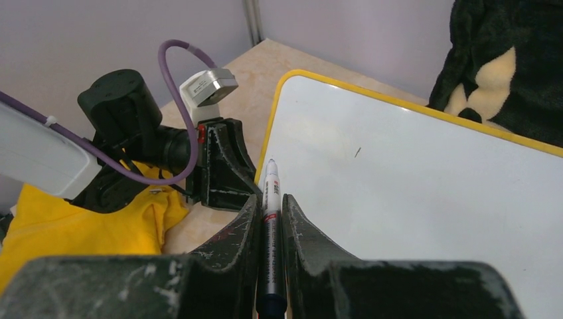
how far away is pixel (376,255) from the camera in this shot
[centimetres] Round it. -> About 28 cm.
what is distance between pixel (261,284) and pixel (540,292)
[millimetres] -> About 245 mm.
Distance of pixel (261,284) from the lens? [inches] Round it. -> About 4 in.
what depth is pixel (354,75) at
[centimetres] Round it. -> About 68 cm.
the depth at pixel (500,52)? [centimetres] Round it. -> About 28 cm.
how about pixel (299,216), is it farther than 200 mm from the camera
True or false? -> False.
